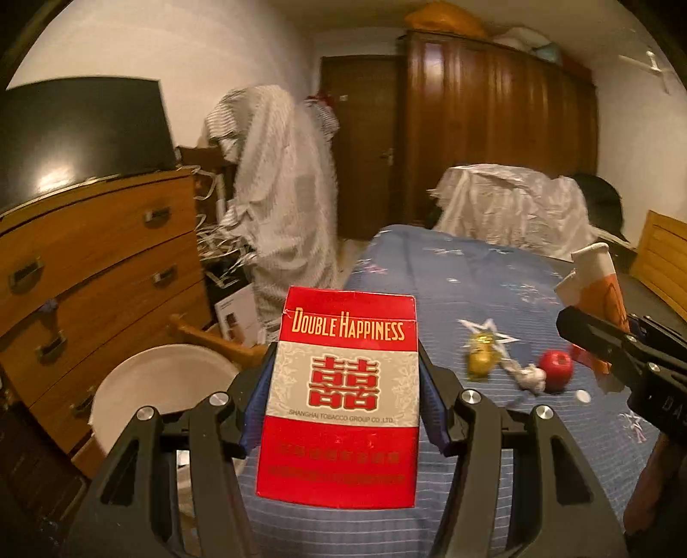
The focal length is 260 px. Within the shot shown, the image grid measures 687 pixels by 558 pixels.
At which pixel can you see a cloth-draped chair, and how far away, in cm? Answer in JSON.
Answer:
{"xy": [279, 185], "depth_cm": 126.9}

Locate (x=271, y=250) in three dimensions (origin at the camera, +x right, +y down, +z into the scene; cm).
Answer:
(-33.7, -16.1, 117.0)

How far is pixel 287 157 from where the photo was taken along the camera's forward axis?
127.7 cm

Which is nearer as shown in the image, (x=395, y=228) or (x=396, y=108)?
(x=395, y=228)

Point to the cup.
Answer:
[599, 279]

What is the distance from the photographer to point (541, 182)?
1.44m

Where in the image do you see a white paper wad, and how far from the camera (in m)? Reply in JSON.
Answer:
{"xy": [533, 378], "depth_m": 0.336}

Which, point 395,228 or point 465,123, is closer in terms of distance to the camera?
point 395,228

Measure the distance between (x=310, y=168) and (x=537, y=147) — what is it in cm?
188.4

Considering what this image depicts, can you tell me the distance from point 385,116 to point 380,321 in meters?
2.74

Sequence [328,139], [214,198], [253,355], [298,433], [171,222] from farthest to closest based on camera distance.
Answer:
[328,139] → [214,198] → [171,222] → [253,355] → [298,433]

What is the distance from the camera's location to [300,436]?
79 millimetres

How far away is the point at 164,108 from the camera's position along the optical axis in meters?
0.73

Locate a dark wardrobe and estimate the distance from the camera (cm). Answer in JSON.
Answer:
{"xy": [494, 129], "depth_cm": 161.4}

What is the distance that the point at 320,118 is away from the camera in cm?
205.5

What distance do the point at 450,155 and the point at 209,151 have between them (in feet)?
5.68

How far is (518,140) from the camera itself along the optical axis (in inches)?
62.32

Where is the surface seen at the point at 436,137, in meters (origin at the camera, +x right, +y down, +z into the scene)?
(0.722, -1.188, 1.780)

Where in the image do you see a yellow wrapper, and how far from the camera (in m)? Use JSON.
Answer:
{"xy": [481, 354], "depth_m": 0.394}

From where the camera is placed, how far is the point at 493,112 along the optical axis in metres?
1.55

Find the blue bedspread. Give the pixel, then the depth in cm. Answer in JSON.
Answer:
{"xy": [451, 279], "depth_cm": 77.1}

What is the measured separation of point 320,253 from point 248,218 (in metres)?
0.56

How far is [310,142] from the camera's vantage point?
159.6 centimetres
